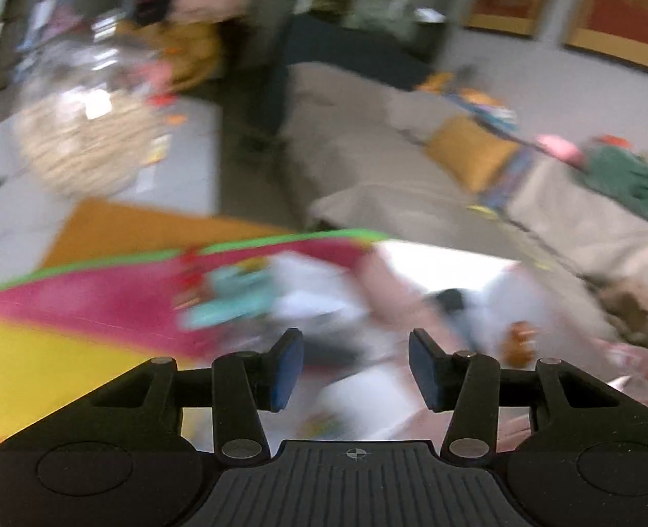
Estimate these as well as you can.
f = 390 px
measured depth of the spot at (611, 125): 110.1 cm.
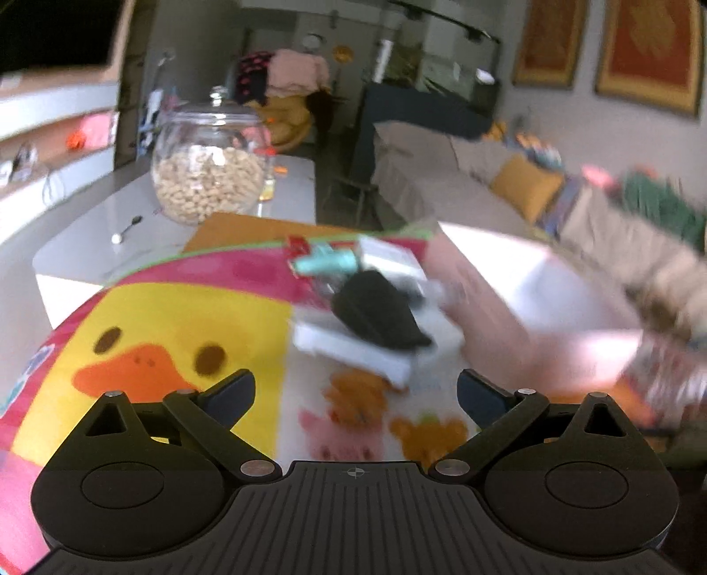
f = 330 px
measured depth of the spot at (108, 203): 66.9 cm.
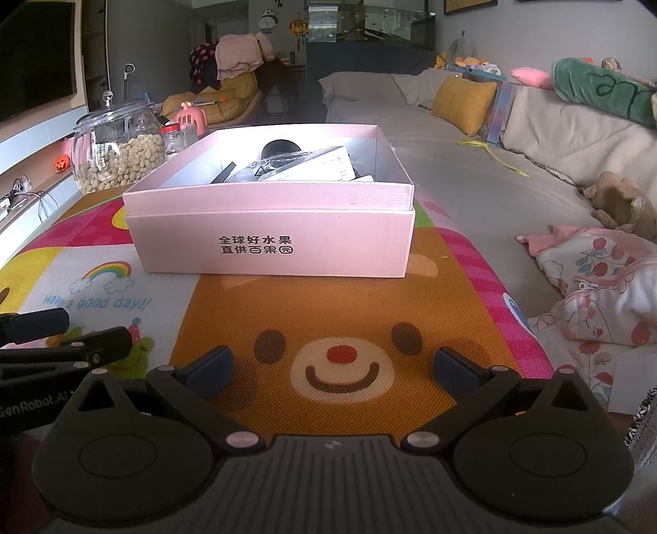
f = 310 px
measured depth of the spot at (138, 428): 5.1 cm.
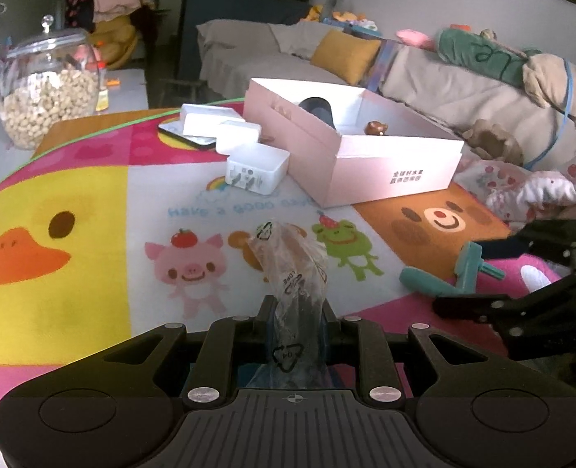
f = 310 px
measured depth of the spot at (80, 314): 14.0 cm.
